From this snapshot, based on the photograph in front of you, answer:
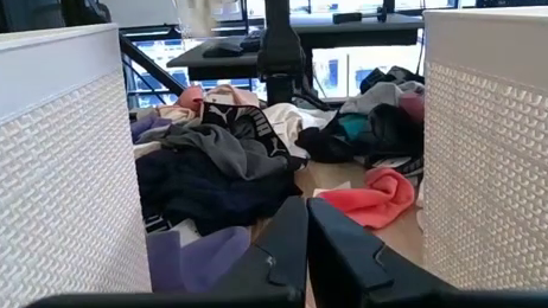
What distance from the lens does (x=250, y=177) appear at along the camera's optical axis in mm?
482

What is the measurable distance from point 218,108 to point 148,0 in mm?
2964

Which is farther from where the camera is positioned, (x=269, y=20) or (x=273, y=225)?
(x=269, y=20)

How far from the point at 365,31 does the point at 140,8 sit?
2.561 meters

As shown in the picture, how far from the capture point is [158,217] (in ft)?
1.345

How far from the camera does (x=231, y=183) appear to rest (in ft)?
1.504

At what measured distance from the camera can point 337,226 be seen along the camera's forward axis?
0.083 m

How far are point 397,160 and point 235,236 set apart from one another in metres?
0.250

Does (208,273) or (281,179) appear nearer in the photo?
(208,273)

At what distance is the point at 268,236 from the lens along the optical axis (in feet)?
0.255

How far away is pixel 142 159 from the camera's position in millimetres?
468

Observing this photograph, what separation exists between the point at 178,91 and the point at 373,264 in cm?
73.0

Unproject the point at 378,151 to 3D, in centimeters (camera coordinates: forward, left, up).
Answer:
(52.3, -14.3, 0.4)

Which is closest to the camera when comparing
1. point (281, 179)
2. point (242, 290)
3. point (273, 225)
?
point (242, 290)

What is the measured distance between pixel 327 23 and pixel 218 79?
387 mm

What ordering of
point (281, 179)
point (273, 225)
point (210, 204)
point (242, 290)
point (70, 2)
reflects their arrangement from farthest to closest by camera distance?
point (70, 2)
point (281, 179)
point (210, 204)
point (273, 225)
point (242, 290)

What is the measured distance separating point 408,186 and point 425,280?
410mm

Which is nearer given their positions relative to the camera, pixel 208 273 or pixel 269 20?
pixel 208 273

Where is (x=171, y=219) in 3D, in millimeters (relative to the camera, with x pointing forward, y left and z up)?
(406, 108, -69)

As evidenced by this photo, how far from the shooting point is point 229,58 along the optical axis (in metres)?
1.196

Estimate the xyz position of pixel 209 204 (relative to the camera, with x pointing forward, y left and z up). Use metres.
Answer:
(0.403, 0.067, -0.052)

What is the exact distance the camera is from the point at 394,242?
0.380 metres

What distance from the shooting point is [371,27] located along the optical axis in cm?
113.0
